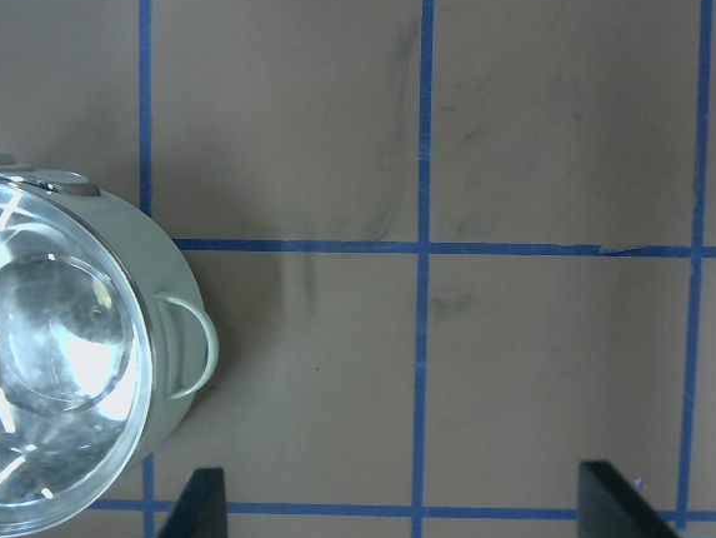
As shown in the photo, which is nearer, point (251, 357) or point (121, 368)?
point (121, 368)

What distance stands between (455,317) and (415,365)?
0.183 ft

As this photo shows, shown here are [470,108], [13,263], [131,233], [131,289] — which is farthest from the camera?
[470,108]

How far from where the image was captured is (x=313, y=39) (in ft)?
1.601

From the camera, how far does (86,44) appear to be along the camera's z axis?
0.491 m

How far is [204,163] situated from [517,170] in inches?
10.66

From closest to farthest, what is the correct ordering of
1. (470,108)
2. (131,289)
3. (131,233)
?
1. (131,289)
2. (131,233)
3. (470,108)

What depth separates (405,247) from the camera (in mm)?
503

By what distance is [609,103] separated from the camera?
489mm

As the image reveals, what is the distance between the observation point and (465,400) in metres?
0.514

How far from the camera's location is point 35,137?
498 millimetres

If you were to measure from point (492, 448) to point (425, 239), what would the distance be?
19.6 cm

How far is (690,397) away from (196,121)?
494 mm

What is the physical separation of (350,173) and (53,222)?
23.3 centimetres

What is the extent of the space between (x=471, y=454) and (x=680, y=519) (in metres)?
0.198

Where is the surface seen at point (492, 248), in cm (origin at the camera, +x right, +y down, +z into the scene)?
(11.7, -1.8, 50.2)

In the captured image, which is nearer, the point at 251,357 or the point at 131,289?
the point at 131,289

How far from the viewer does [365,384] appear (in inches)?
20.23

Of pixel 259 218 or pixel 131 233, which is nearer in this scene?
pixel 131 233

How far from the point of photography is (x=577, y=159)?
1.619 feet

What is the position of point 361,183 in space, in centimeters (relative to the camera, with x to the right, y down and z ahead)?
(0.3, -7.4, 49.8)

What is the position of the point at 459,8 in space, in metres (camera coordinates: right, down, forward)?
(0.086, -0.220, 0.484)

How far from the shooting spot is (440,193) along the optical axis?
1.635ft
